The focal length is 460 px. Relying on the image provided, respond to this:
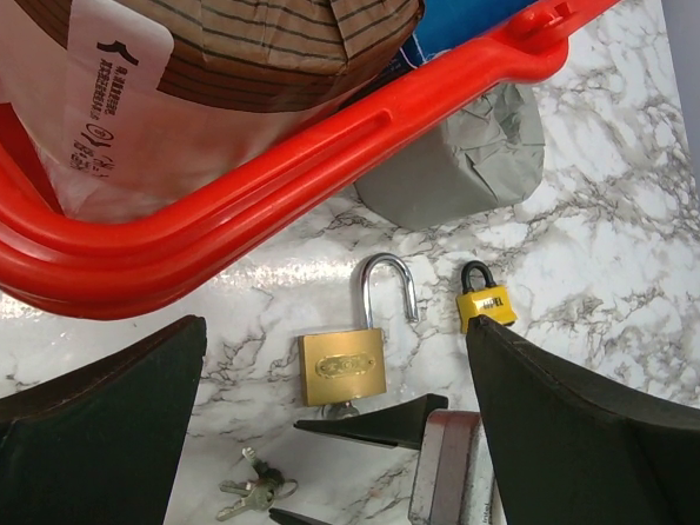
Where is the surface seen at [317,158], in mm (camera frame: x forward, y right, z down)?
(89, -6, -20)

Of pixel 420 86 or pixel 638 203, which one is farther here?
pixel 638 203

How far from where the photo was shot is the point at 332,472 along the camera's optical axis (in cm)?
33.7

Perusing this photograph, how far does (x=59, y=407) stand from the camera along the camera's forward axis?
7.8cm

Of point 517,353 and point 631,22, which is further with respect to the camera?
point 631,22

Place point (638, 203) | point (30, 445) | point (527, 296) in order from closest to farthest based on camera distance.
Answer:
point (30, 445) → point (527, 296) → point (638, 203)

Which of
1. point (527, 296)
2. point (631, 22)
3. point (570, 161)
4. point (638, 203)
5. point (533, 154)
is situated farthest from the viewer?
point (631, 22)

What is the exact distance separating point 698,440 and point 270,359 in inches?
11.71

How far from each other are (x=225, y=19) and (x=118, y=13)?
0.073ft

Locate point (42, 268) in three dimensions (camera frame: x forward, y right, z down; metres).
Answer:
(0.067, -0.045, 0.001)

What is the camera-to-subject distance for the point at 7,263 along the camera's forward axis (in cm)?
6.7

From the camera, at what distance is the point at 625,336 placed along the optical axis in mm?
548

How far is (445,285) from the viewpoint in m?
0.416

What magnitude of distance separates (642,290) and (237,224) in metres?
0.641

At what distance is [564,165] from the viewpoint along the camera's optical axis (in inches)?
21.01

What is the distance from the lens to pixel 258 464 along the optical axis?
1.019ft

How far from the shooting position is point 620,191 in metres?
0.587

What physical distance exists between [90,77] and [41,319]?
0.202 metres

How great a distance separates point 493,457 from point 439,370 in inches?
11.18

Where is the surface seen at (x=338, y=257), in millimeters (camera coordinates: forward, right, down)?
(365, -9, -4)

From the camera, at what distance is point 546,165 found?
517 millimetres

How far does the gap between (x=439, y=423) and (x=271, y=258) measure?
187mm
